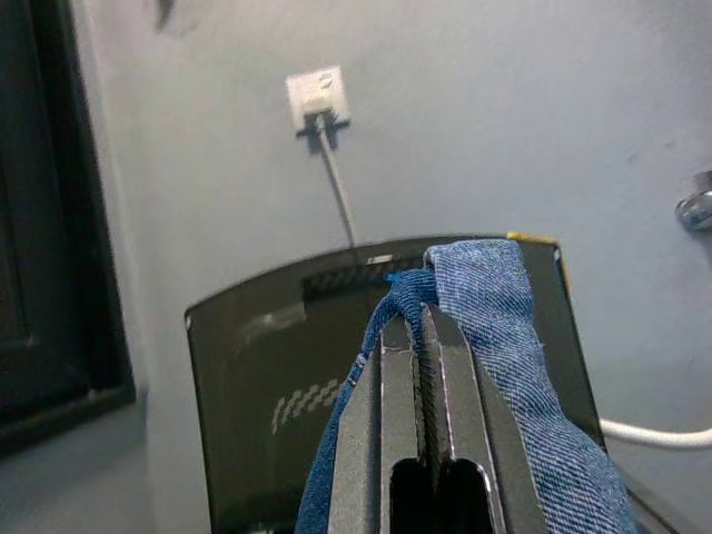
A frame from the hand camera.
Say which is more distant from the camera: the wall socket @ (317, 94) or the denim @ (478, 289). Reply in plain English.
the wall socket
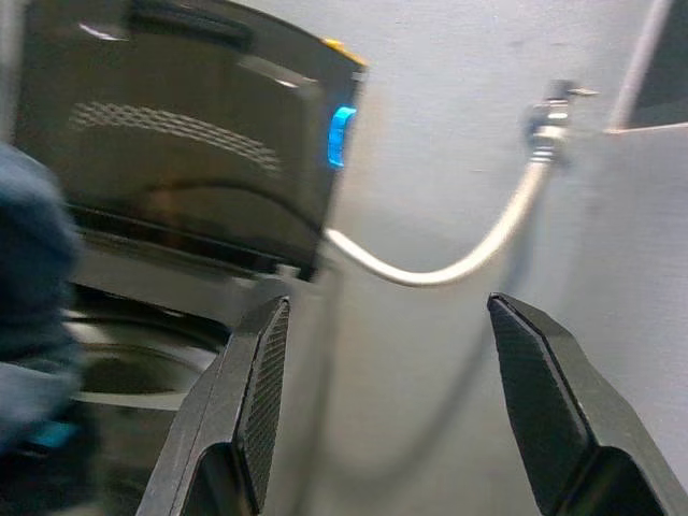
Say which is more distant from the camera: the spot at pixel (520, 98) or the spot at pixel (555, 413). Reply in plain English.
the spot at pixel (520, 98)
